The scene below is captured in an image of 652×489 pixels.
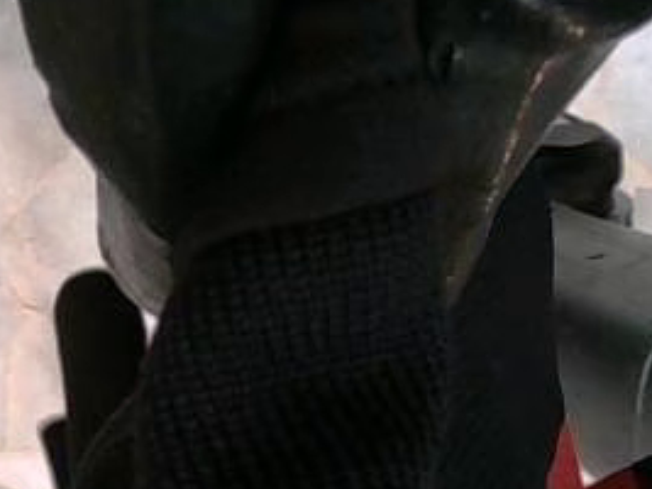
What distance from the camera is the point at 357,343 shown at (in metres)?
0.062

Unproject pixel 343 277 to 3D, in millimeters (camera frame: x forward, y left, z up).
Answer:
(62, -1, -2)

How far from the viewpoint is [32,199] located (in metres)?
0.853

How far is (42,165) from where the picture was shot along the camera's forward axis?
840 mm

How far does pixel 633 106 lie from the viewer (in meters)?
0.863

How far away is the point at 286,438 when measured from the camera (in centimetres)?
5.9

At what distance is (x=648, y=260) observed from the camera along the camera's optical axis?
1.083 ft

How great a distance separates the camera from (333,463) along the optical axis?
0.059 m

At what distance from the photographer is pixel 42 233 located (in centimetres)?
87.1

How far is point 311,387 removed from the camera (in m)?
0.060

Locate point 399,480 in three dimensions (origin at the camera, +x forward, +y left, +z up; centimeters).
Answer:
(6.2, -0.5, -1.5)

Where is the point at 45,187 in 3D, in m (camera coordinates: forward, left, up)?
(0.851, 0.247, 0.050)
